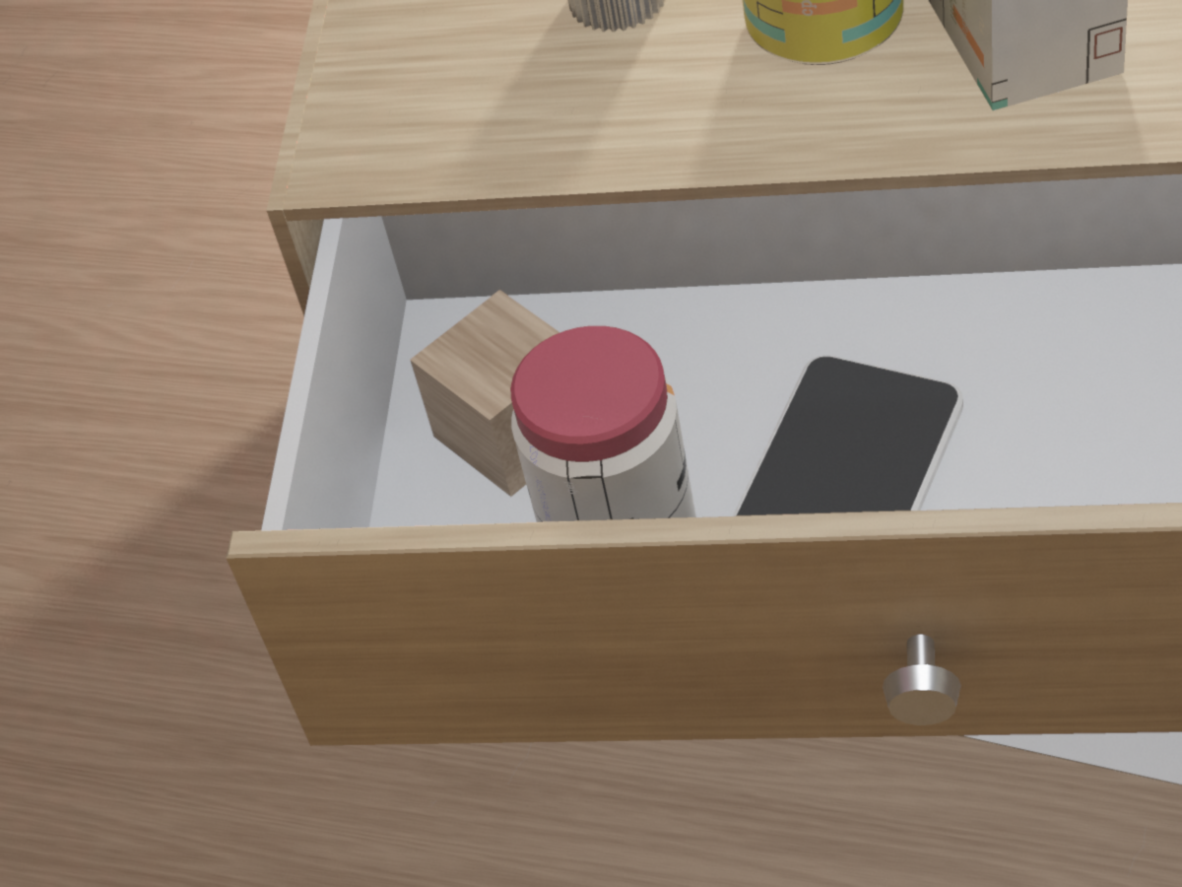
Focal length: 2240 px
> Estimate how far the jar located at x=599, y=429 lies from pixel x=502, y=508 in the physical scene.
5.6 inches
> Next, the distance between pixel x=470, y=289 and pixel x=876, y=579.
12.8 inches
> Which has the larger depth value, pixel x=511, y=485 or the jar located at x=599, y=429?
Pixel x=511, y=485
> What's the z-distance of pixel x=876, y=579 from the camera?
31.1 inches
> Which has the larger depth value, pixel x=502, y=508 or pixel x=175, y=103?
Pixel x=175, y=103
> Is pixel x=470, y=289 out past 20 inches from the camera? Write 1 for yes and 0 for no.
1
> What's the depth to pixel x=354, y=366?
37.7 inches
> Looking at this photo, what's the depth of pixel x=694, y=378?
39.4 inches
